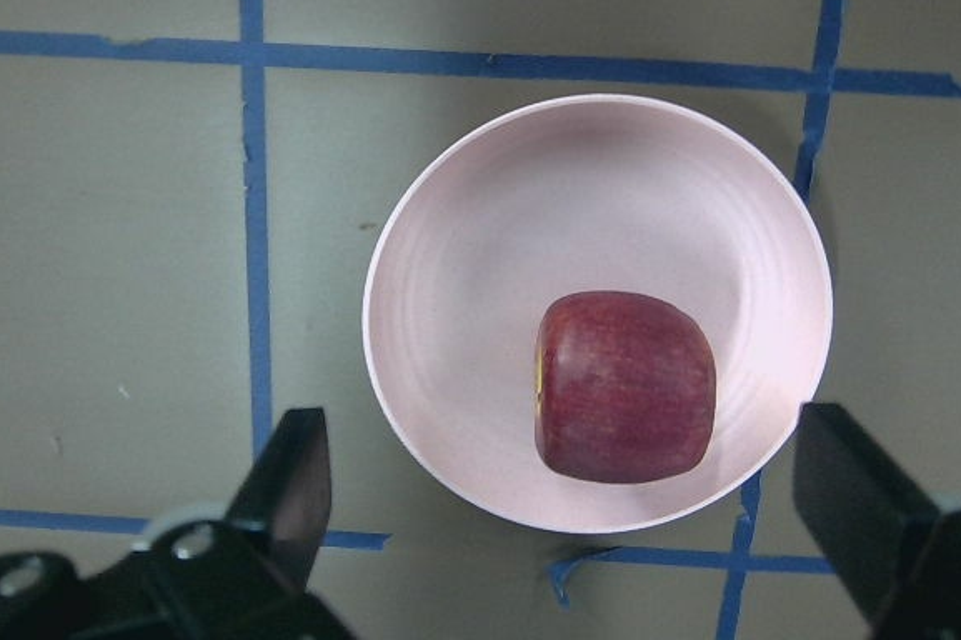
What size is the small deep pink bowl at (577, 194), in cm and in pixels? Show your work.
Actual span: about 19.6 cm
Edges: (363, 314), (831, 314)
Span in the image = 831 - 363 = 468 px
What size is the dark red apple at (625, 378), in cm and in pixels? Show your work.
Actual span: about 7.2 cm
Edges: (625, 292), (625, 482)
Span in the image = 482 - 292 = 190 px
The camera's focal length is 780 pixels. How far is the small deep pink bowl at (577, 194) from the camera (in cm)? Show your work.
Depth = focal length * actual span / span in the image = 780 * 19.6 / 468 = 32.7 cm
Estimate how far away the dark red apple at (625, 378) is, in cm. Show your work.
Depth = focal length * actual span / span in the image = 780 * 7.2 / 190 = 29.6 cm
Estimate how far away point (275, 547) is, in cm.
11.2
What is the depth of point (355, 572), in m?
0.400
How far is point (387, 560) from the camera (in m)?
0.398
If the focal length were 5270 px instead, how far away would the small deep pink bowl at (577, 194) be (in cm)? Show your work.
Depth = focal length * actual span / span in the image = 5270 * 19.6 / 468 = 220.7 cm
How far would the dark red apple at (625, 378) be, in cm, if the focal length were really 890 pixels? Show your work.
Depth = focal length * actual span / span in the image = 890 * 7.2 / 190 = 33.7 cm
